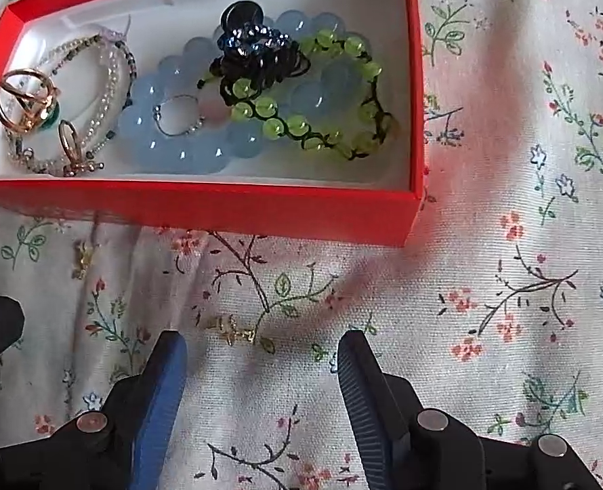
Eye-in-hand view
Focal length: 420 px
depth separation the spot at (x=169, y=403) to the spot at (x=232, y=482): 4 centimeters
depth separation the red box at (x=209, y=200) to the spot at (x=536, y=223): 3 centimeters
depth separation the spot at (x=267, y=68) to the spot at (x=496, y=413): 2 centimeters
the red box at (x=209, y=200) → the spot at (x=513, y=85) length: 13 centimeters
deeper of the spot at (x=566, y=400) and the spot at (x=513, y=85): the spot at (x=513, y=85)
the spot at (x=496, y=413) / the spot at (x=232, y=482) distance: 10 centimeters
